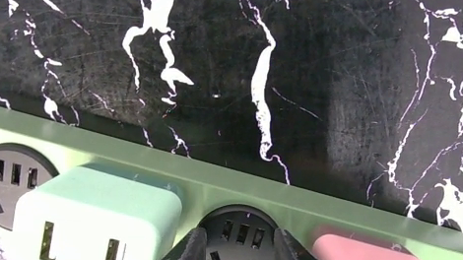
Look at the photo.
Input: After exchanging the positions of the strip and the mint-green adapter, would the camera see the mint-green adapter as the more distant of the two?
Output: yes
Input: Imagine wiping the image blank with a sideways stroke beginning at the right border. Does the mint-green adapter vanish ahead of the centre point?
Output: no
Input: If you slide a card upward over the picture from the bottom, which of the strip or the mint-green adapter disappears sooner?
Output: the mint-green adapter
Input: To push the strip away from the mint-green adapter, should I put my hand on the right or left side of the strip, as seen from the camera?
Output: left
